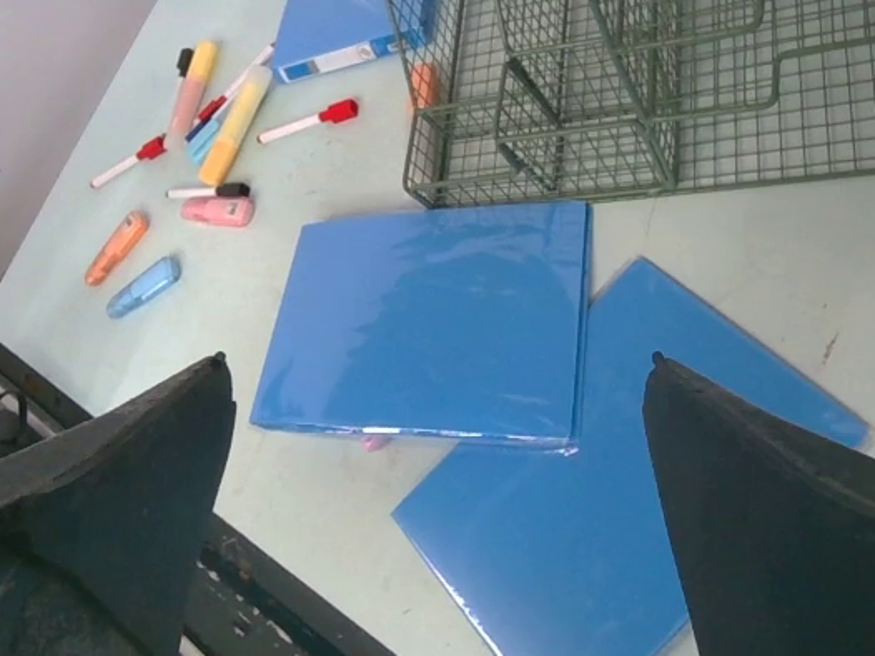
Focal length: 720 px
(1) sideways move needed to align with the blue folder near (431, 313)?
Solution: 7 millimetres left
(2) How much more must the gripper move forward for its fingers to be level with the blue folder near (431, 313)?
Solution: approximately 209 millimetres
